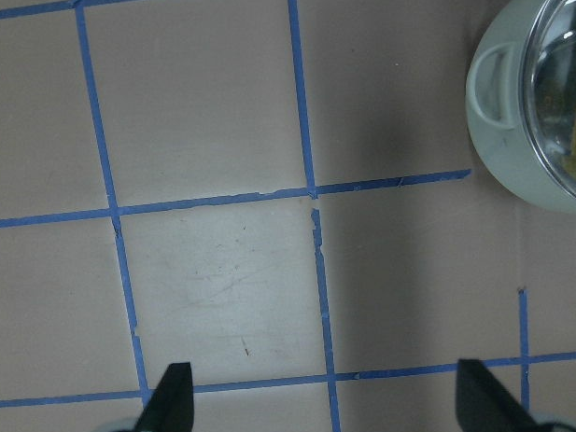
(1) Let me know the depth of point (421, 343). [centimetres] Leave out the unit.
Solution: 53.3
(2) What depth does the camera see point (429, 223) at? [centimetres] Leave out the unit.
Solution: 51.0
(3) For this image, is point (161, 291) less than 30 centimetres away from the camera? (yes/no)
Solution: No.
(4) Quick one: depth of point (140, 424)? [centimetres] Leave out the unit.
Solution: 11.2
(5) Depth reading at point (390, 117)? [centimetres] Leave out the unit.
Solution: 49.2
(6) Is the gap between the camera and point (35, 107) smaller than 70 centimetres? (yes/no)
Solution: Yes.
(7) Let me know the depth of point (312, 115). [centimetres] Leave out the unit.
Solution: 49.4
